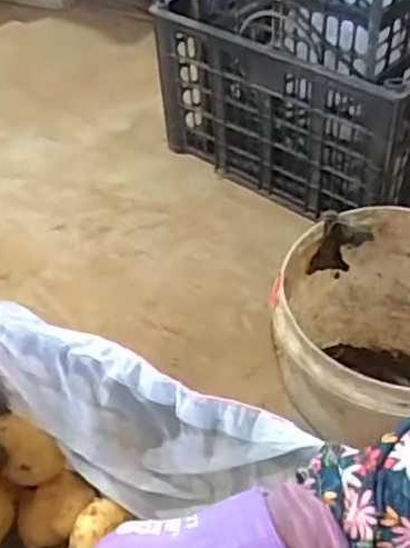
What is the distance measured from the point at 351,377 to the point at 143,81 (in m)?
1.026

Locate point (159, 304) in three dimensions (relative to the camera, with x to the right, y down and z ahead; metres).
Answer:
(-0.071, 0.046, 1.053)

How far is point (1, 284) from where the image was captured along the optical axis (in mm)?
1078

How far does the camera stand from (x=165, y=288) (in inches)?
42.25

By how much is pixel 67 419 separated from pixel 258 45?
25.48 inches

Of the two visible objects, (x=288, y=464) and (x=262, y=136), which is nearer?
(x=288, y=464)

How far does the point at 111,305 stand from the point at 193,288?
0.131 m

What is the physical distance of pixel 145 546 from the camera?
1.127 ft

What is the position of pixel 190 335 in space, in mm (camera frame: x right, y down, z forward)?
(-21, 91, 1011)

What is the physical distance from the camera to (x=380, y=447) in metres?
0.363

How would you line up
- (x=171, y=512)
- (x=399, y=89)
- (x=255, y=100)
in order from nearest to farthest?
(x=171, y=512)
(x=399, y=89)
(x=255, y=100)

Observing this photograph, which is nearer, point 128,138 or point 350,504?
point 350,504

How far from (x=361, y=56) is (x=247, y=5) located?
204 millimetres

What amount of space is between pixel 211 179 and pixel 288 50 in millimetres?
324

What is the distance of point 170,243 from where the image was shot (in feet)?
3.759

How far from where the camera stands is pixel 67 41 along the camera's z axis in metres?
1.597

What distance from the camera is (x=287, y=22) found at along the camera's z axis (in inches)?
38.78

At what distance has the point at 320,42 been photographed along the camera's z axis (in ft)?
3.216

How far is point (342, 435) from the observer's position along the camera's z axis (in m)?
0.730

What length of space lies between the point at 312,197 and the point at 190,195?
0.232 meters

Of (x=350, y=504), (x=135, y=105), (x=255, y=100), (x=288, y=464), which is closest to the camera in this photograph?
(x=350, y=504)

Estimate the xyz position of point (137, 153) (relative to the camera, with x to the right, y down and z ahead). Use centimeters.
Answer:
(-13.4, -23.8, 133.8)

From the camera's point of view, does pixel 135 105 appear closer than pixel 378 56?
No
